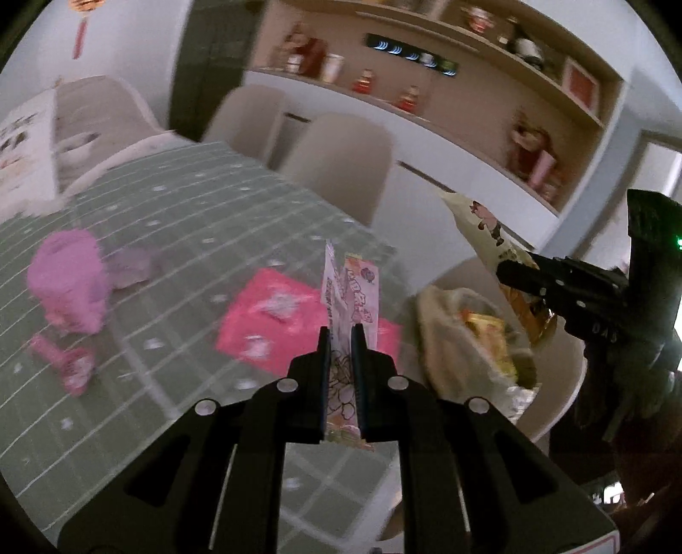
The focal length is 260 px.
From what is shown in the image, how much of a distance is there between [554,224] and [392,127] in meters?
0.792

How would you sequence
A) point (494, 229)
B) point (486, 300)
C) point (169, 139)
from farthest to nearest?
point (169, 139)
point (486, 300)
point (494, 229)

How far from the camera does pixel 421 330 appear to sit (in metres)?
0.330

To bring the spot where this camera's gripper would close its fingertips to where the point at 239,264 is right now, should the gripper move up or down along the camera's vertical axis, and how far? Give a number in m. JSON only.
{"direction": "up", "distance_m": 0.047}

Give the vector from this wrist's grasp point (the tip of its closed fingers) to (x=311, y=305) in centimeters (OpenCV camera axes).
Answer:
(-2.9, 0.0, 14.9)

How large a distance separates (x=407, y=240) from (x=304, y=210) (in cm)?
77.9

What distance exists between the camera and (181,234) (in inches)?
13.18

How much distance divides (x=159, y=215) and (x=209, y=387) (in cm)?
29.3

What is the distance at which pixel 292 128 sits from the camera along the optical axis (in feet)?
3.669

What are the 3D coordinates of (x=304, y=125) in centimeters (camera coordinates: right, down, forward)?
(-15.9, -69.3, 109.2)

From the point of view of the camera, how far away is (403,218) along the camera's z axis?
111.6cm

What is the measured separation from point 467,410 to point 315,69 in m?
1.588

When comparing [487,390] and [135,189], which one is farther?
[135,189]

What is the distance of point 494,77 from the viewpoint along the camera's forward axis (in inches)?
31.52

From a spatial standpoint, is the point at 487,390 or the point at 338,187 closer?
the point at 487,390

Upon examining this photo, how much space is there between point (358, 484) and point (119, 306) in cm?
31.9

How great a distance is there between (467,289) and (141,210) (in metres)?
0.575

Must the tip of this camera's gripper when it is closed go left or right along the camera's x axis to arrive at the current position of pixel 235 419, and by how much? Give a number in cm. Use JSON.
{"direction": "left", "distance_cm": 3.2}

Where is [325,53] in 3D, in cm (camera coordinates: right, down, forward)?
(-7.2, -120.5, 106.4)

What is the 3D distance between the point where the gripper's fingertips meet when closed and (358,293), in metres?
0.030

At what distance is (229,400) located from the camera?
8.31 inches

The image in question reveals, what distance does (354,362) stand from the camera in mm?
94

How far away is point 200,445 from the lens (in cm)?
4.9

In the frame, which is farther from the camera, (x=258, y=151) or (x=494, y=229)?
(x=258, y=151)

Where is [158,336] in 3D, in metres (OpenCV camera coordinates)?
(-0.191, 0.067, 0.225)

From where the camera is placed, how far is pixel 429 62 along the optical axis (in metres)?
0.873

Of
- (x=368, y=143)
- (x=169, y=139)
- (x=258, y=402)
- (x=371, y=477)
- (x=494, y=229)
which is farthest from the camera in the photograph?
(x=368, y=143)
